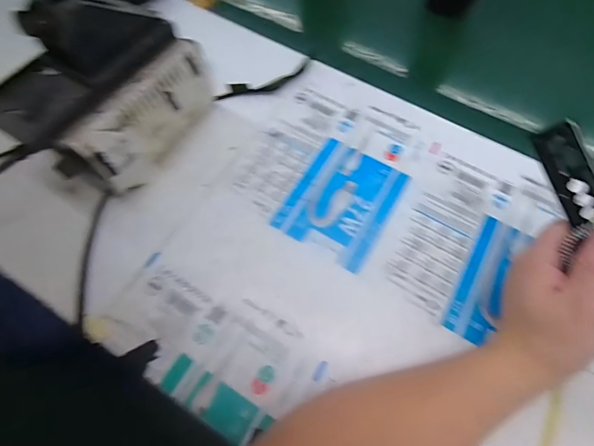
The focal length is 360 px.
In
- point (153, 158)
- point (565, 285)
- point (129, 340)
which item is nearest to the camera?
point (565, 285)

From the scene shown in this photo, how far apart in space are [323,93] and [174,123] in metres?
0.172

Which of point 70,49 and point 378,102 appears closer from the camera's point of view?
point 70,49

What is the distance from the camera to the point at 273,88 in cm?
41.2

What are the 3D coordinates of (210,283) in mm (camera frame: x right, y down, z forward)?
(-78, 54, 331)

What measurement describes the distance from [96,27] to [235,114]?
0.154 metres

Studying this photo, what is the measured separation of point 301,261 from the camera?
1.092ft

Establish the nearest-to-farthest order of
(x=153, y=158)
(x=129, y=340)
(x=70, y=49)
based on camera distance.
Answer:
(x=70, y=49), (x=129, y=340), (x=153, y=158)

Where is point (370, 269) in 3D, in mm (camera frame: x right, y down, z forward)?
(68, 42, 328)

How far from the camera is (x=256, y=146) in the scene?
1.258 ft

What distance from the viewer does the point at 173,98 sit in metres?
0.329

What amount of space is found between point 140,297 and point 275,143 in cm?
20.0

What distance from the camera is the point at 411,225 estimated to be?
344mm

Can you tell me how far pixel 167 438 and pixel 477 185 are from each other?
382mm

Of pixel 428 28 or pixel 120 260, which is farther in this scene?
pixel 428 28

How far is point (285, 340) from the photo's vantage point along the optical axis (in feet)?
1.013

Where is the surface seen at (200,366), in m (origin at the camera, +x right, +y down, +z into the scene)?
(-0.078, 0.117, 0.305)

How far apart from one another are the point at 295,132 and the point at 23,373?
512 millimetres

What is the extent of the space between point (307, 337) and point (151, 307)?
0.461 ft

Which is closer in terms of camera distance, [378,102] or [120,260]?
[120,260]

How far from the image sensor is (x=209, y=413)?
11.59 inches

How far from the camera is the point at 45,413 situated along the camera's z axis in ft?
1.819

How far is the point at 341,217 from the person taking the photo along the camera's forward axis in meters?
0.350
